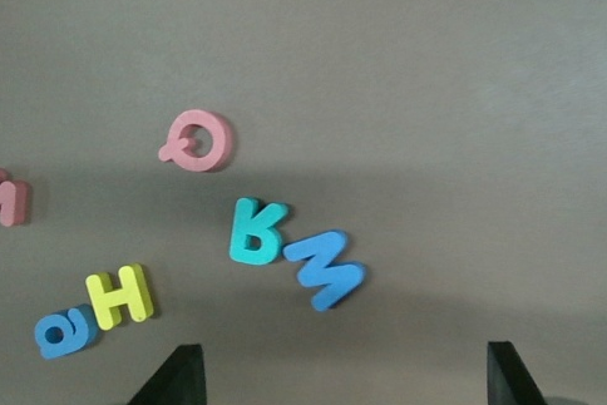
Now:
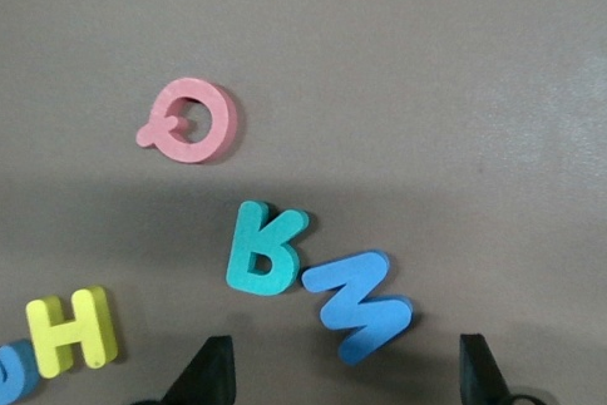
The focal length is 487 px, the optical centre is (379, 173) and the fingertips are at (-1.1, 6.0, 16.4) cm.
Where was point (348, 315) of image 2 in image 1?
[317, 276]
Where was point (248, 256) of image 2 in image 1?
[245, 237]
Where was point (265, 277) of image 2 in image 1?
[257, 252]
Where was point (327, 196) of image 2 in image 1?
[301, 191]
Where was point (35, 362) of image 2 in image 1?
[95, 319]
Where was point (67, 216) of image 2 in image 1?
[110, 212]
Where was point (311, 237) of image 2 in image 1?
[290, 221]
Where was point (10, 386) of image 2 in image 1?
[78, 337]
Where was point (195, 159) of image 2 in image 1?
[202, 169]
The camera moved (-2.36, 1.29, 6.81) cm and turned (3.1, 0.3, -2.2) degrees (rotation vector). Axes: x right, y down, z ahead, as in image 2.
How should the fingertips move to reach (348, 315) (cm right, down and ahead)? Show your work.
Match in image 1: (317, 276)
Lens distortion: small
With the camera's turn undone = (317, 276) rotated by (-3.1, -0.3, 2.2) degrees = (309, 301)
Parallax in x = 309 - 348 = -39 px
Pixels from centre = 309 - 379 = -70 px
Depth = (focal length * move right - pixels from centre * move ahead) / parallax = (487 * (-2.36) - (-70) * 6.81) / (-39) = (-1149.32 - (-476.7)) / (-39) = -672.62 / (-39) = 17.2 cm
Right of the camera = (x - centre x) * depth / focal length = (348 - 379) * 17.2 / 487 = -1.1 cm
Down from the camera = (y - centre y) * depth / focal length = (315 - 173) * 17.2 / 487 = 5.0 cm
From the fingertips = (right, down, depth) - fingertips = (-1.1, 5.0, 17.2) - (-1.1, 6.0, 16.4) = (0.0, -1.0, 0.8) cm
Is that point where the fingertips would close? maybe
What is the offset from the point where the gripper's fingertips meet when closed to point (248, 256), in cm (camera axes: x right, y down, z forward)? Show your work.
Match in image 1: (245, 237)
Lens distortion: small
With the camera's turn undone = (245, 237) rotated by (-3.1, -0.3, 2.2) degrees = (238, 259)
Parallax in x = 238 - 248 = -10 px
Pixels from centre = 238 - 379 = -141 px
Depth = (focal length * move right - pixels from centre * move ahead) / parallax = (487 * (-2.36) - (-141) * 6.81) / (-10) = (-1149.32 - (-960.21)) / (-10) = -189.11 / (-10) = 18.9 cm
Right of the camera = (x - centre x) * depth / focal length = (248 - 379) * 18.9 / 487 = -5.1 cm
Down from the camera = (y - centre y) * depth / focal length = (256 - 173) * 18.9 / 487 = 3.2 cm
From the fingertips = (right, down, depth) - fingertips = (-5.1, 3.2, 18.9) - (-1.1, 6.0, 16.4) = (-4.0, -2.8, 2.5) cm
Is that point where the fingertips would close? no
